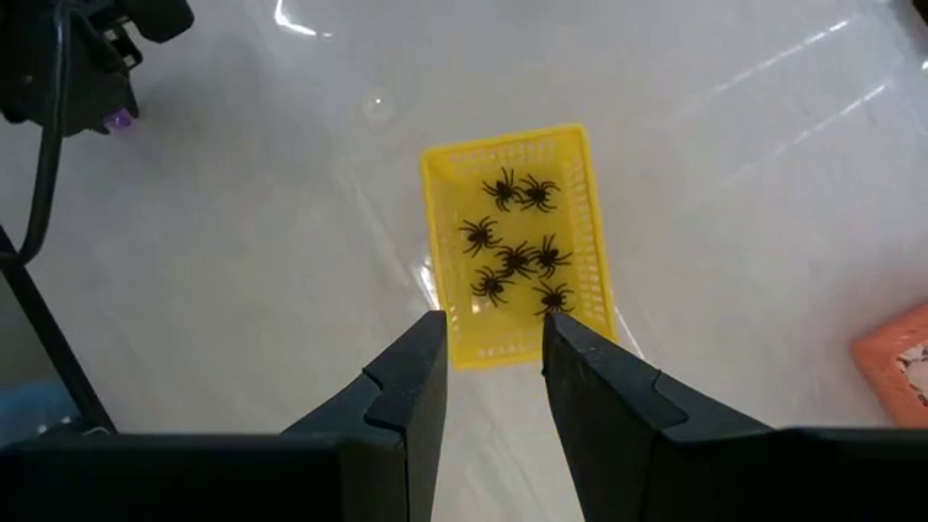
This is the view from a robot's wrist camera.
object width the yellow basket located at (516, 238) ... 12cm
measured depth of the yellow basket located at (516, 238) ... 37cm
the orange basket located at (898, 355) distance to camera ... 33cm
